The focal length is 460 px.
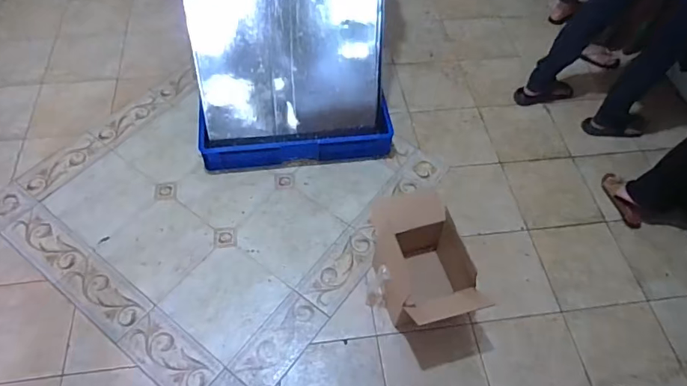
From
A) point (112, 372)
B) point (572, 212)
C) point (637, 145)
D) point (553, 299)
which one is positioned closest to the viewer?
point (112, 372)

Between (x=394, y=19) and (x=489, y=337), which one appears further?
(x=394, y=19)

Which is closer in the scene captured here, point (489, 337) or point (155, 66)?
point (489, 337)

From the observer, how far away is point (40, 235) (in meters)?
1.510

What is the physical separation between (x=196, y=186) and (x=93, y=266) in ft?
1.381

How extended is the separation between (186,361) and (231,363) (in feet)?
0.424

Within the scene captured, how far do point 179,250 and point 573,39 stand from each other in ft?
5.282

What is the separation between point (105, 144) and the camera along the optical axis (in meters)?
1.743

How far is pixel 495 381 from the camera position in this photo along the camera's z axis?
4.401ft

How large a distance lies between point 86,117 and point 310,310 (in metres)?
1.189

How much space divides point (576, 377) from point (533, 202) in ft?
2.011

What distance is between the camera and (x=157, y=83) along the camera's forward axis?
1937mm

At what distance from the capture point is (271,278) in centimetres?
147.4

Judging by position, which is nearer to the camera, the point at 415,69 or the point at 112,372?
the point at 112,372

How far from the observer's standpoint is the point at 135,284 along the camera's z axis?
1.437 meters

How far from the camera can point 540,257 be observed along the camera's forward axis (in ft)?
5.134

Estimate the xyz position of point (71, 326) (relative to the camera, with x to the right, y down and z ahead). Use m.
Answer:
(-0.805, 0.395, 1.354)

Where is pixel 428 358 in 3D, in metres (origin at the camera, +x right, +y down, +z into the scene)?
(0.252, 0.492, 1.358)

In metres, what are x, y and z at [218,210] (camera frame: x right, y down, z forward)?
(-0.442, 0.062, 1.612)

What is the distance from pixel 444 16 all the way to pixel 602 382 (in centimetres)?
171.4

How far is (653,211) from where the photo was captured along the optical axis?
5.479 ft

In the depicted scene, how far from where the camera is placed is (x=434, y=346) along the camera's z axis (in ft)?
4.506

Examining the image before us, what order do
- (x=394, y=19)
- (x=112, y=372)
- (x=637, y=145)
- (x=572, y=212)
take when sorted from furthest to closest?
(x=394, y=19) → (x=637, y=145) → (x=572, y=212) → (x=112, y=372)
